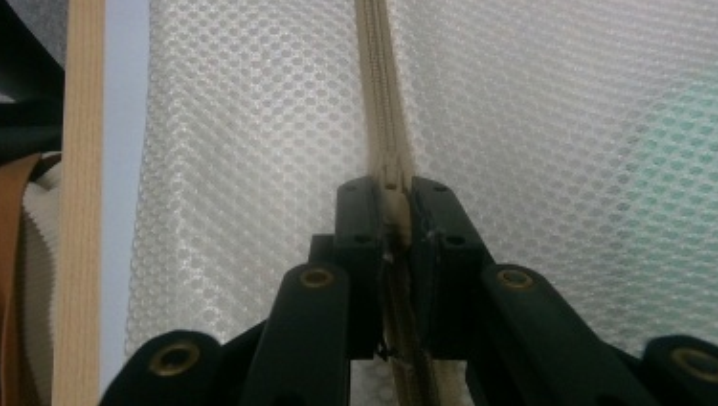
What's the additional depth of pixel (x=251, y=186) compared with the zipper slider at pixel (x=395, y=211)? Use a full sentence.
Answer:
Along the optical axis, pixel (x=251, y=186) lies beyond the zipper slider at pixel (x=395, y=211) by 23 millimeters.
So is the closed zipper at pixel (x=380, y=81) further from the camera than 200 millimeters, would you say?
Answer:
Nope.
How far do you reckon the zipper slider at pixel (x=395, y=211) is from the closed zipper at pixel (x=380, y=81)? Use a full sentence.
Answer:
As the crow flies, the zipper slider at pixel (x=395, y=211) to the closed zipper at pixel (x=380, y=81) is 39 millimeters.
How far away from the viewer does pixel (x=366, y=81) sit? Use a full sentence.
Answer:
Measured from the camera, pixel (x=366, y=81) is 114 millimeters away.
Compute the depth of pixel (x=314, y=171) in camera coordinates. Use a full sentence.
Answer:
Pixel (x=314, y=171) is at a depth of 118 millimeters.
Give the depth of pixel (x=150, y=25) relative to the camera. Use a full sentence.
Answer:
The picture puts pixel (x=150, y=25) at a depth of 137 millimeters.
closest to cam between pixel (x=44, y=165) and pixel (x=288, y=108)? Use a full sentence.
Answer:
When pixel (x=44, y=165) and pixel (x=288, y=108) are compared by distance to the camera, the closer is pixel (x=288, y=108).
